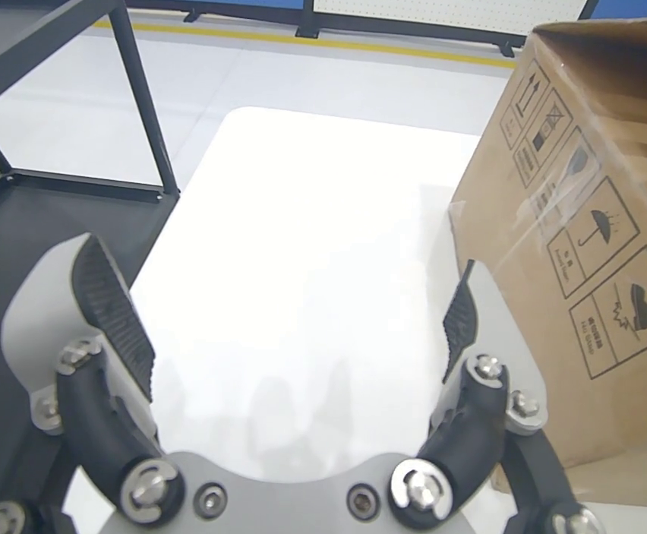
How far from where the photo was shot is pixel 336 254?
1.029ft

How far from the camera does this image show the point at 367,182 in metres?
0.370

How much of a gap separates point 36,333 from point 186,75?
6.620ft

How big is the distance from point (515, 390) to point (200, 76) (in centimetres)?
203.3

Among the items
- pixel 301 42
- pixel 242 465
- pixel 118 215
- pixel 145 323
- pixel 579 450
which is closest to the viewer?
pixel 579 450

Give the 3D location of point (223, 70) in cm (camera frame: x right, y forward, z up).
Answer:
(-51.2, 177.4, 102.0)

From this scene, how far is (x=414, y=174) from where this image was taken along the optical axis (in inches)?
15.13

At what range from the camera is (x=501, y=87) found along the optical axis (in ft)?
6.166

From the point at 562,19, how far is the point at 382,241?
8.029 ft

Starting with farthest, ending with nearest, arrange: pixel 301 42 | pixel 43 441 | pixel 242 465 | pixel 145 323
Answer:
pixel 301 42, pixel 145 323, pixel 242 465, pixel 43 441

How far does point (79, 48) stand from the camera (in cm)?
180.7

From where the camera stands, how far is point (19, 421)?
42.5 centimetres

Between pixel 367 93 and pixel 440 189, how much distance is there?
1574 millimetres

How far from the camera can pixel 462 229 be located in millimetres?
319

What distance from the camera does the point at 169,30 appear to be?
2.024 meters

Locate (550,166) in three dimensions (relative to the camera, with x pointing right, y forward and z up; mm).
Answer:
(120, 199, 53)

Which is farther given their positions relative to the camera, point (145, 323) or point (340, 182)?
point (340, 182)

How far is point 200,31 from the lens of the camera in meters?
2.041

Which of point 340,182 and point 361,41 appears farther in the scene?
point 361,41

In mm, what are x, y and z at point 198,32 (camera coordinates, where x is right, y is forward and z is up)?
(-748, 2027, 1419)

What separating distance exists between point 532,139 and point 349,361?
18.1 centimetres

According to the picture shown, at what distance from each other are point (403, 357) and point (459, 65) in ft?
7.229

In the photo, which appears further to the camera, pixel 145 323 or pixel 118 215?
pixel 118 215
